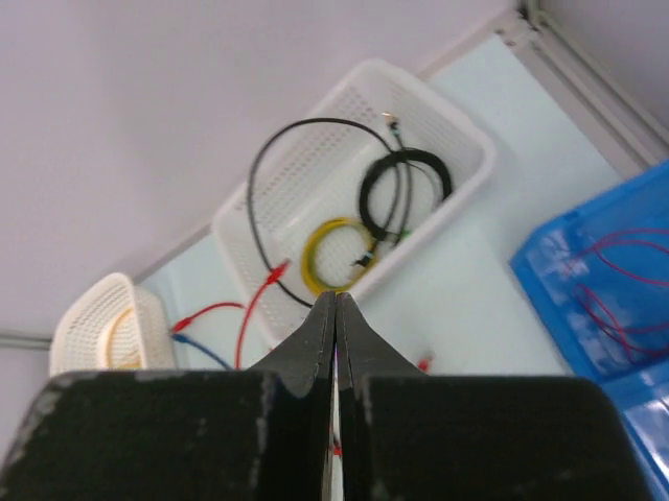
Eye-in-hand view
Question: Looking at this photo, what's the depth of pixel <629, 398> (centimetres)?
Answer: I'd say 31cm.

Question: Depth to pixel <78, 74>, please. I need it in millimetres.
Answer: The camera is 486mm from pixel <78, 74>.

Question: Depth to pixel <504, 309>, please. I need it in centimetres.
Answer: About 47cm from the camera.

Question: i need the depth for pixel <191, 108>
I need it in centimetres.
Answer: Somewhere near 57cm.

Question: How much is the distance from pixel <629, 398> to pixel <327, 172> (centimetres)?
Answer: Roughly 47cm in a straight line.

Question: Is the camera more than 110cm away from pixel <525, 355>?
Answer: no

